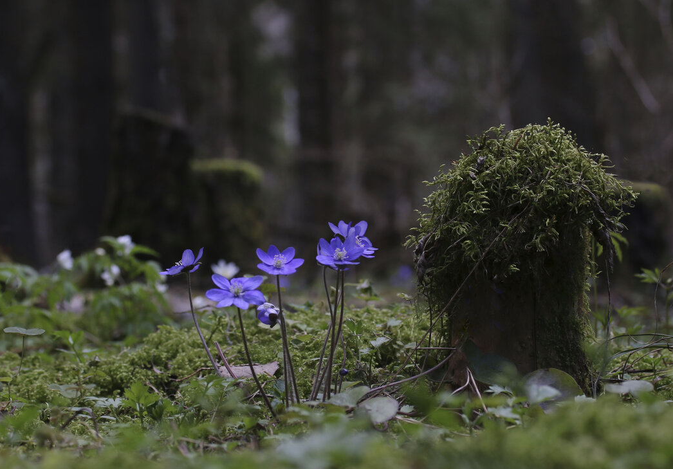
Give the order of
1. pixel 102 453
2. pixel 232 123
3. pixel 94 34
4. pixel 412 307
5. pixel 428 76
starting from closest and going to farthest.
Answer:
pixel 102 453, pixel 412 307, pixel 94 34, pixel 232 123, pixel 428 76

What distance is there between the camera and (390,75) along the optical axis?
867 inches

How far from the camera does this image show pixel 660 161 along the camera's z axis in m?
9.64

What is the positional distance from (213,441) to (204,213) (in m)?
5.43

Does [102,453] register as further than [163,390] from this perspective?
No

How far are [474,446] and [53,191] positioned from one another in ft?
54.8

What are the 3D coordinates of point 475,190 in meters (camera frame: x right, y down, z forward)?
(0.52, -0.16, 2.01)

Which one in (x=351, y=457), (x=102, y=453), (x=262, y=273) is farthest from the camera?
(x=262, y=273)

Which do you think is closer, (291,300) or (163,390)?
(163,390)

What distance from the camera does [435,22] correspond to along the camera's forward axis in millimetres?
19474

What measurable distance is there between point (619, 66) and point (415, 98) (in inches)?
301

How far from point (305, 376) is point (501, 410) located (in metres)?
1.01

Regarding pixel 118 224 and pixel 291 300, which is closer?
pixel 291 300

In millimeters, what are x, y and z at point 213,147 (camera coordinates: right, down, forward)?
(-3325, -2356, 14662)

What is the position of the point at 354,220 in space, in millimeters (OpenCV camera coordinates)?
(332, -244, 9776)

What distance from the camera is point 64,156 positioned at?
22266mm

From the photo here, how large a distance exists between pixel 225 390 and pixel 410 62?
73.1ft

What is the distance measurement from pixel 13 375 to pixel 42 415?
2.19ft

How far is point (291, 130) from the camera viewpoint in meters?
27.2

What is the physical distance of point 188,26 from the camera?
13.9 metres

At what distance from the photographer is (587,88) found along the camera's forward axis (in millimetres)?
8034

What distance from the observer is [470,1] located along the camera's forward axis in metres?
19.0

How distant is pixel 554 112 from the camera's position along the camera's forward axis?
793cm
